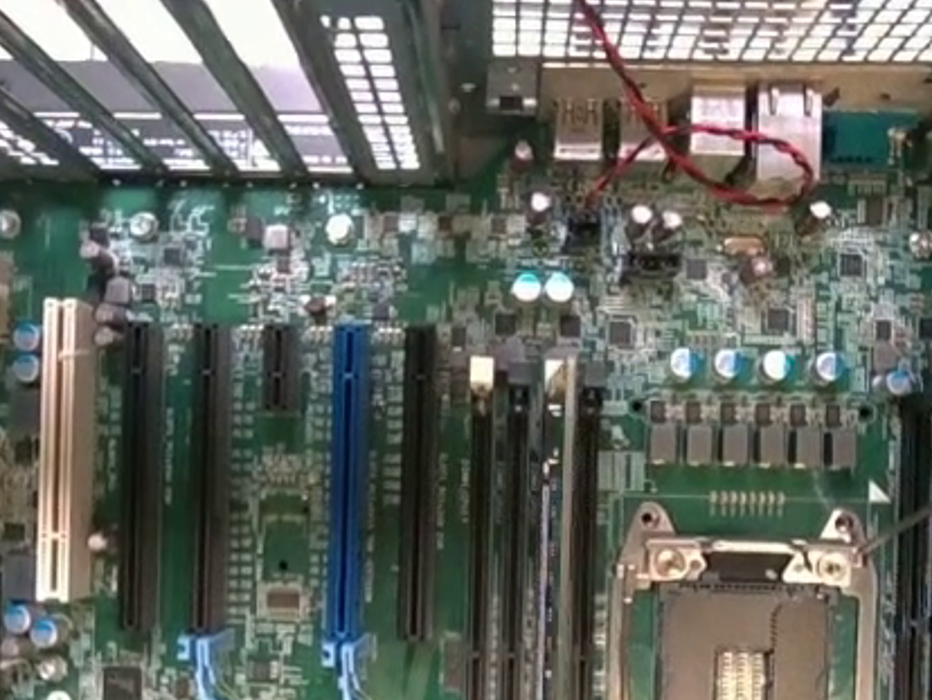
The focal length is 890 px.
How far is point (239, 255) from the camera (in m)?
0.26
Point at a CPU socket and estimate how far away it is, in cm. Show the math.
Location: (746, 676)
Endpoints: (609, 685), (875, 694)
Apparent size = √((875 - 609)² + (694 - 685)²) = 266 px
Real size ≈ 7.8 cm
Depth = focal length · real size / apparent size = 890 · 7.8 / 266 = 26.1 cm
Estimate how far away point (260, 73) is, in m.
0.20
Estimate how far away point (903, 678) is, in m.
0.25
